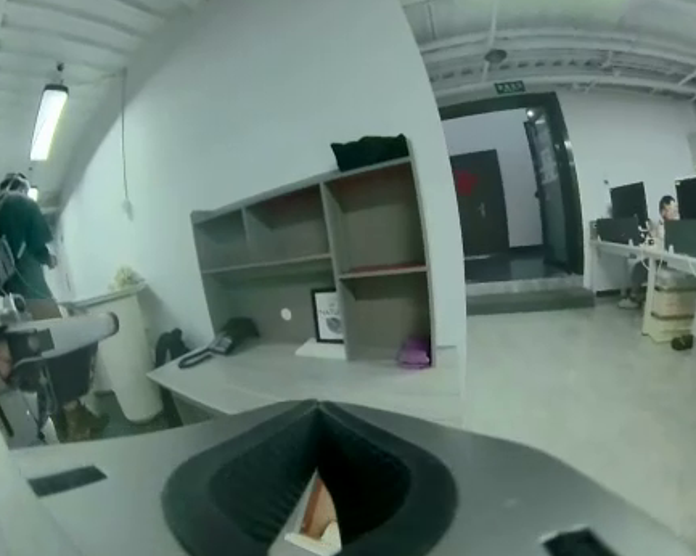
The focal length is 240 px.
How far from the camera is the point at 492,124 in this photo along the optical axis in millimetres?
3004

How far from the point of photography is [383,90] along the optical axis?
653mm

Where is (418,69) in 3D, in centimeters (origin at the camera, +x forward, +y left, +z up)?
(60.4, -23.7, 64.2)

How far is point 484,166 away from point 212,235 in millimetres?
3754

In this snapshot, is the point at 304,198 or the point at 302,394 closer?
the point at 302,394

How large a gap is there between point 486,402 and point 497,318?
151.5 centimetres

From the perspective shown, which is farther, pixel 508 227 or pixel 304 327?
pixel 508 227

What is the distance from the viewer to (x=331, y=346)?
2.796 ft

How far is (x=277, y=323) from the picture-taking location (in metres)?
0.969

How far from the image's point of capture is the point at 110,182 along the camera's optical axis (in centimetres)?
134.0

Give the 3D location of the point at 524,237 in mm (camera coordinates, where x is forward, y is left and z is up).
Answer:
(3226, -2662, 603)

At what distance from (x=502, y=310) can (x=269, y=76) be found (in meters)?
3.274

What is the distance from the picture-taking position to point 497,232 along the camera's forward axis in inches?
132.19

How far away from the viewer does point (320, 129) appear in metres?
0.744

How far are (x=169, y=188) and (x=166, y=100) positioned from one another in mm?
561

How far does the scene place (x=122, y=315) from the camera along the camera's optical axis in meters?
0.928

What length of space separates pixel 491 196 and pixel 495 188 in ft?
0.465

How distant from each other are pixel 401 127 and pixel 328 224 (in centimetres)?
37.6

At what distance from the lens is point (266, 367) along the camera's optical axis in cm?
74.8

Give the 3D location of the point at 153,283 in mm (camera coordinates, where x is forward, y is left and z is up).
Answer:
(1289, 1278, -38)

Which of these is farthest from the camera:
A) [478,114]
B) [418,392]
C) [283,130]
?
[478,114]

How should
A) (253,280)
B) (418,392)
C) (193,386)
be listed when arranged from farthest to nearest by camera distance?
(253,280) > (193,386) > (418,392)

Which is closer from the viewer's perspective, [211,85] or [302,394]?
[302,394]
